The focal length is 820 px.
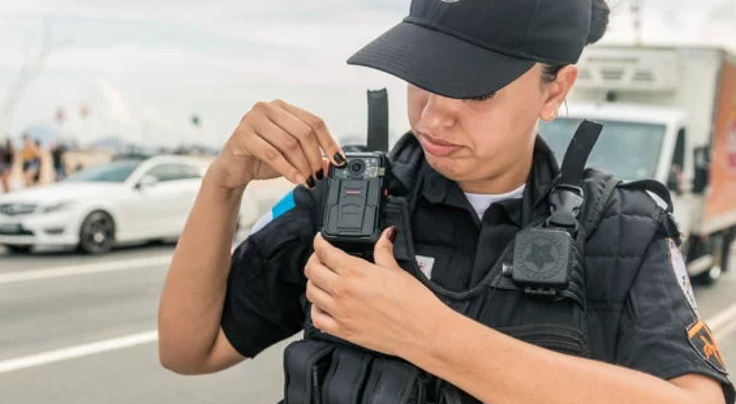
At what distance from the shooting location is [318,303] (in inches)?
50.8

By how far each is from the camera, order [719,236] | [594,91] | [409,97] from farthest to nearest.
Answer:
1. [719,236]
2. [594,91]
3. [409,97]

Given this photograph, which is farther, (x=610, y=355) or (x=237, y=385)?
(x=237, y=385)

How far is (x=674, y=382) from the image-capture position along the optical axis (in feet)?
4.22

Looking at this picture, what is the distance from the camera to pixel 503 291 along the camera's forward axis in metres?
1.39

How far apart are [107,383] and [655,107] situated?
6.08m

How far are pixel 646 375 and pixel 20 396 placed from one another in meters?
4.51

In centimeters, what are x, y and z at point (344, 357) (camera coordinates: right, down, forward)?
(-4, 27, 139)

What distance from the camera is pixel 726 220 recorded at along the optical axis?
10899mm

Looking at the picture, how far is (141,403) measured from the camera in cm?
484

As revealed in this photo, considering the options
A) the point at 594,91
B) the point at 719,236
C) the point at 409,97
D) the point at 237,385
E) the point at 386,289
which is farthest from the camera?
the point at 719,236

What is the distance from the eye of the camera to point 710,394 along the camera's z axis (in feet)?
4.19

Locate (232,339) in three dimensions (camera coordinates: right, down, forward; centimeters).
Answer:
(-28, 28, 167)

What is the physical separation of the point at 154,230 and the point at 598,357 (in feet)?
37.1

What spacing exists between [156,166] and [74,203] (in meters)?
1.71

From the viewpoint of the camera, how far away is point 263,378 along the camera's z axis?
217 inches

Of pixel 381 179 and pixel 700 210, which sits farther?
pixel 700 210

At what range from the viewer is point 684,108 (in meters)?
9.09

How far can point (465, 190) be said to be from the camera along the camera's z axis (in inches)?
62.9

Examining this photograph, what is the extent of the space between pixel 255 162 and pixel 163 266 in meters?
9.23

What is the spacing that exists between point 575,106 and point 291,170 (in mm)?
7038

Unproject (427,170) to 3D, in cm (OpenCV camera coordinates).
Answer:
(12, -6, 159)
